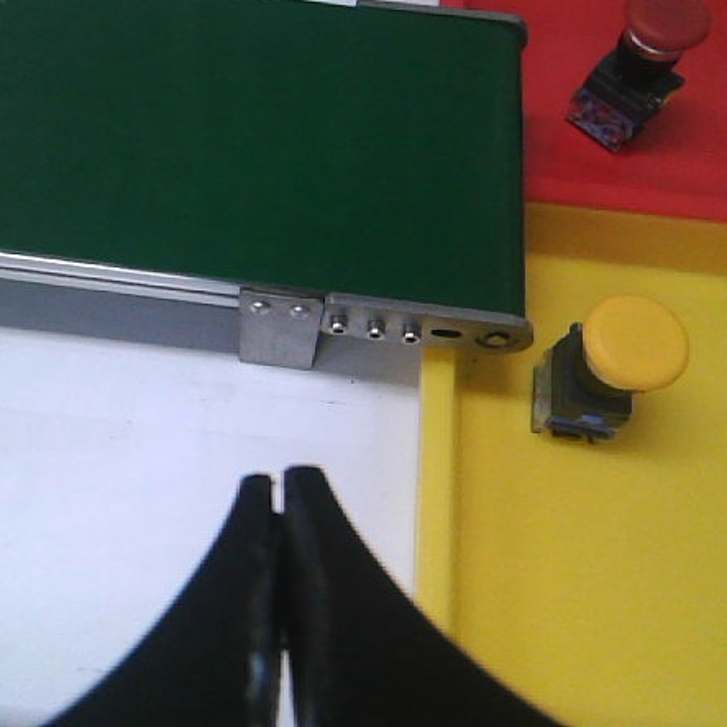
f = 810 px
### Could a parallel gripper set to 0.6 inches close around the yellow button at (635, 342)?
No

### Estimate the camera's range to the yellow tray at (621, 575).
13.1 inches

